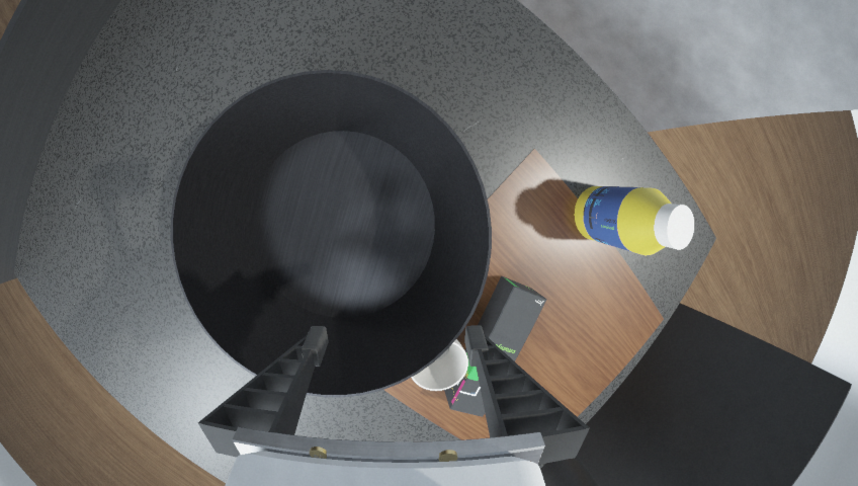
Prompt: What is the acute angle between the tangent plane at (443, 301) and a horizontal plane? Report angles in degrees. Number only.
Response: 79

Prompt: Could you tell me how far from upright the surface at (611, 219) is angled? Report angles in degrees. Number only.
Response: 0

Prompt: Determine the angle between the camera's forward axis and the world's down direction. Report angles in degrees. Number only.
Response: 12

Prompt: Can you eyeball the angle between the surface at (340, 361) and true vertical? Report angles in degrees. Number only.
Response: 10

